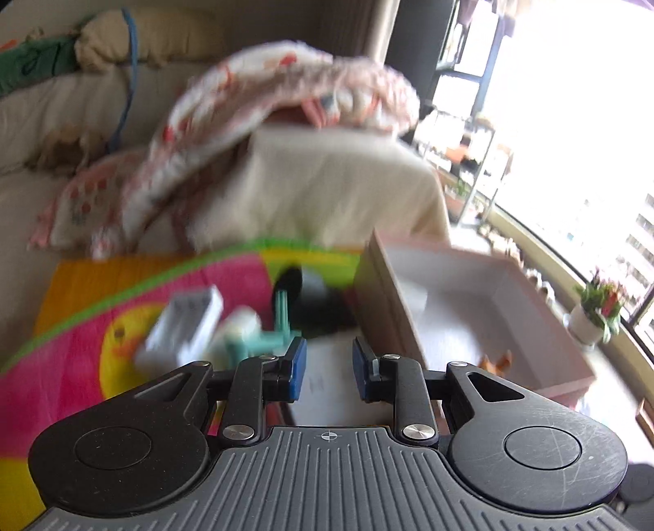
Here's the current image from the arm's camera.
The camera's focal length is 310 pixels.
How far from the camera would you say the surface at x=70, y=320 is? Roughly is fine. Reply in plain English. Answer: 192mm or so.
How far from the camera would you say the surface at x=543, y=62 is? Roughly is fine. Reply in plain English. Answer: 1468mm or so.
How far from the camera would you say the surface at x=135, y=54 is? Roughly is fine. Reply in plain English. Answer: 538mm or so.
How far from the camera would you say the surface at x=525, y=358 is? Roughly is fine. Reply in plain English. Answer: 281mm or so.
How far from the camera would you say the surface at x=533, y=131 is? Roughly is fine. Reply in plain English. Answer: 1784mm or so.
How far from the camera would you say the surface at x=368, y=10 is? Roughly is fine. Reply in plain English. Answer: 484mm or so.
